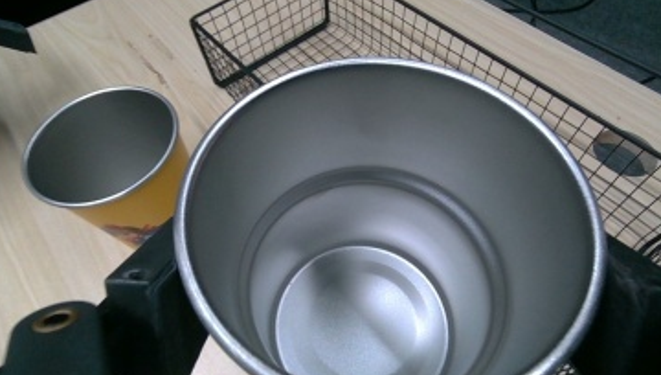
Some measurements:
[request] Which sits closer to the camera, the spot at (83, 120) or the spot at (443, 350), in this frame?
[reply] the spot at (443, 350)
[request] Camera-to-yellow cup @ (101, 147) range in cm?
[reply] approximately 26.6 centimeters
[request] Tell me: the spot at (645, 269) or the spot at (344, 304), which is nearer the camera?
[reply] the spot at (645, 269)
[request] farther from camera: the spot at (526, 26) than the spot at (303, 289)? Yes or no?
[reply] yes
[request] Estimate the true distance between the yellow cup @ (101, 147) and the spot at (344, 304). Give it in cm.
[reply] approximately 22.1 centimeters
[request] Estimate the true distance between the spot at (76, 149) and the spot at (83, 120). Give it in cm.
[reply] approximately 1.9 centimeters
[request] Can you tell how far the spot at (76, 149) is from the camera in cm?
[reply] approximately 25.2 centimeters
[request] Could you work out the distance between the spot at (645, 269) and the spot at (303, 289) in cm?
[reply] approximately 8.8 centimeters
